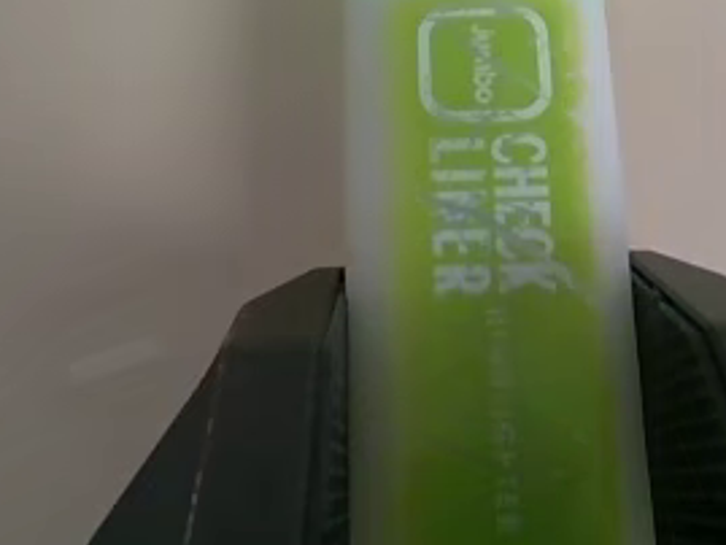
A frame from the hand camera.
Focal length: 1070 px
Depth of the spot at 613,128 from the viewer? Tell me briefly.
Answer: Roughly 8.8 centimeters from the viewpoint.
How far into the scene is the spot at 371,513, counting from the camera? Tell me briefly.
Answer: About 8.1 centimeters.
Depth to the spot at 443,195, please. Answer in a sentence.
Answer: It's 8.6 centimeters away.
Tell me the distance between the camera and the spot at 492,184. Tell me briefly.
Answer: Estimated at 8.6 centimeters.
